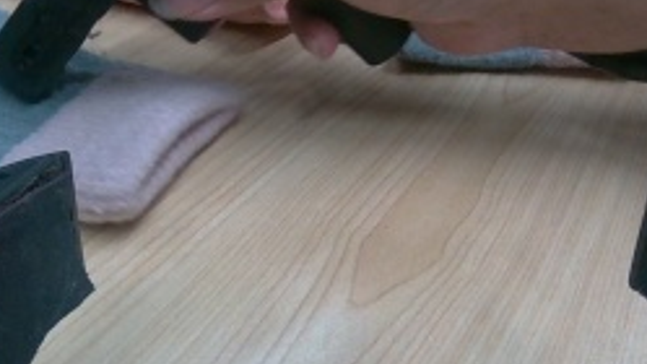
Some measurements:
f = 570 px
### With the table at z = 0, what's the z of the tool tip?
The drop is 5.4 centimeters.

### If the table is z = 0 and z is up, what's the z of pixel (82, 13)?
Its height is 5.2 centimeters.

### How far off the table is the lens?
It's 12.9 centimeters up.

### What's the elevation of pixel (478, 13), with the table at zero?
It's 5.5 centimeters up.

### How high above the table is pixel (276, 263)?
Its height is 0.0 centimeters.

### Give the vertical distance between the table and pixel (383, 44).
Its height is 3.2 centimeters.

